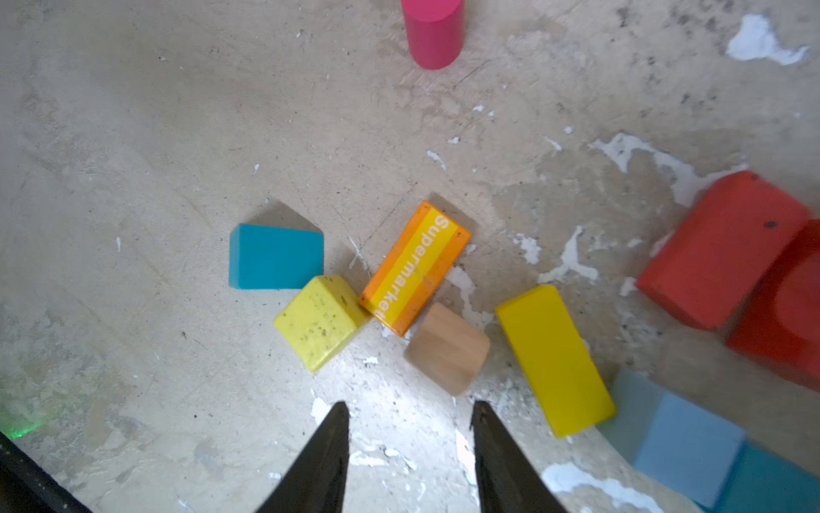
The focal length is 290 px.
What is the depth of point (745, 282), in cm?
11.8
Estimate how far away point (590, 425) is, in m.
0.126
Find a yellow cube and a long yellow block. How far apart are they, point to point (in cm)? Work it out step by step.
Yellow cube: at (319, 326), depth ~ 12.9 cm
Long yellow block: at (554, 359), depth ~ 12.9 cm
Gap in the image plane ~ 10.6 cm
Depth gap = 12.9 - 12.9 = 0.0 cm
Total distance = sqrt(gap in the image plane**2 + depth gap**2) = sqrt(10.6**2 + 0.0**2) = 10.6 cm
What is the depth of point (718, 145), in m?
0.135
